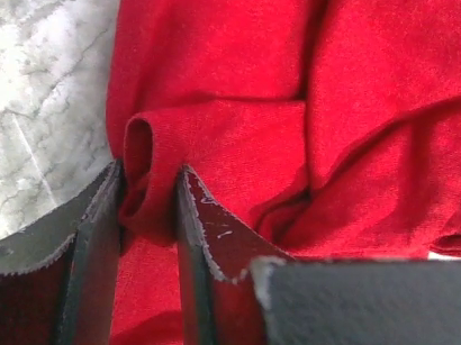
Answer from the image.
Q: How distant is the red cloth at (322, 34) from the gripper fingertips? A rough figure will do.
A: approx 0.08 meters
